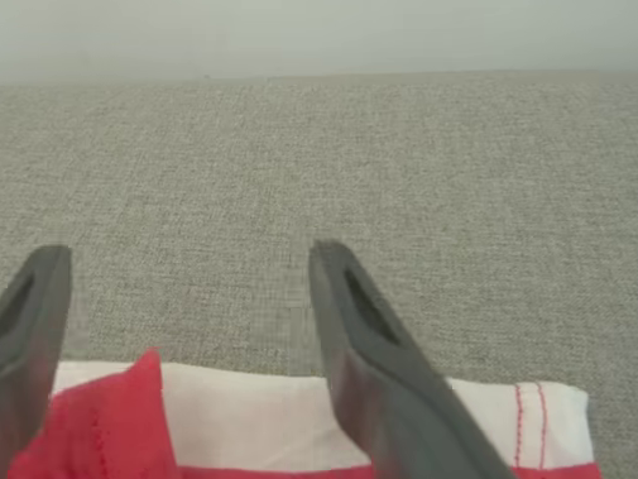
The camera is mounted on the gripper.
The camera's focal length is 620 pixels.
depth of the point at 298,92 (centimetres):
27
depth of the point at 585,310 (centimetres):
18
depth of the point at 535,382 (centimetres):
16
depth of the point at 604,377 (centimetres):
16
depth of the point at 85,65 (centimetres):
44
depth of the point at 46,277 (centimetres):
9
